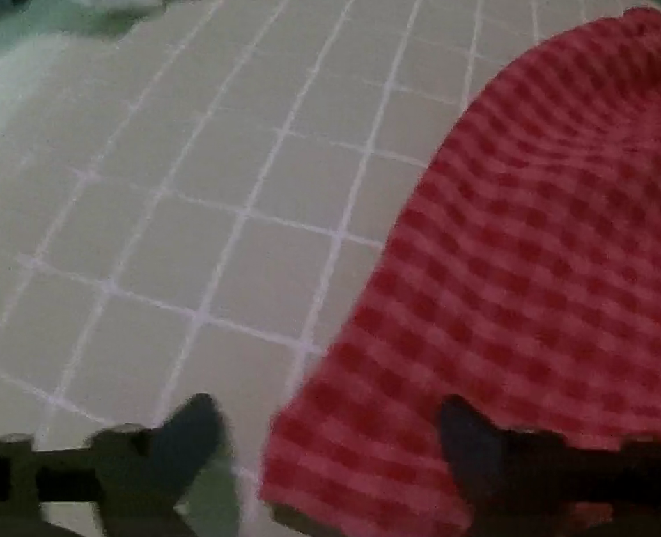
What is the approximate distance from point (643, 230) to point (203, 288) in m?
0.186

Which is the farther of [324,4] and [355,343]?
[324,4]

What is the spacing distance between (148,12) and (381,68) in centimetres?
15.0

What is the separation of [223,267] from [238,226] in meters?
0.019

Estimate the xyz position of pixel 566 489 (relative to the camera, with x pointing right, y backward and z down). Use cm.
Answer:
(4.2, -8.0, 3.9)

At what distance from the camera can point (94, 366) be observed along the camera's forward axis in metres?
0.167

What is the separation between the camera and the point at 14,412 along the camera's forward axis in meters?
0.156

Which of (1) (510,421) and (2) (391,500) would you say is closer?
(2) (391,500)

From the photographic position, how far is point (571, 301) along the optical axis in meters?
0.182

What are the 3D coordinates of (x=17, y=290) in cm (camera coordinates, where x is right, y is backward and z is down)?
(-12.4, -18.1, 0.8)

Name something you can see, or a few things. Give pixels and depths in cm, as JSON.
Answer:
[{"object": "white grid", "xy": [205, 138], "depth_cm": 22.3}]

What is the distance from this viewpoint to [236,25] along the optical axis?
27.2 cm

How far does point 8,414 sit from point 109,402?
0.133 feet

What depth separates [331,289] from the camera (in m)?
0.186

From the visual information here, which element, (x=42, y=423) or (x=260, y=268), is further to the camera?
(x=260, y=268)

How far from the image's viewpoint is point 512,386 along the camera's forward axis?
16.5 cm

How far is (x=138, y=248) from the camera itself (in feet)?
0.630

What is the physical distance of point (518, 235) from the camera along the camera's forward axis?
0.636 feet
